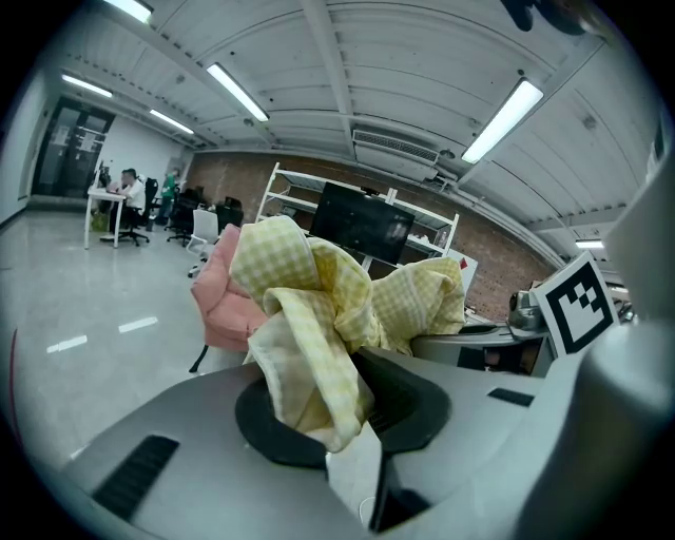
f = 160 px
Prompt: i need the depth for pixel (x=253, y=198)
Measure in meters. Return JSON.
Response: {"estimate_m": 3.175}

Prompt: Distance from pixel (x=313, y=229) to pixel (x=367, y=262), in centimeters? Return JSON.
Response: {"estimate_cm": 84.4}

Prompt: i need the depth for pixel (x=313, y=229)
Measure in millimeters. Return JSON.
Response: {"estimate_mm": 1967}

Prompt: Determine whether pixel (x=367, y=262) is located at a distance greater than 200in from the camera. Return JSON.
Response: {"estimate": false}

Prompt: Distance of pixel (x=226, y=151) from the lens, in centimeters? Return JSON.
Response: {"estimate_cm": 327.3}

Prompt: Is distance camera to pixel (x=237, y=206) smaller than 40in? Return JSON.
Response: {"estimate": false}

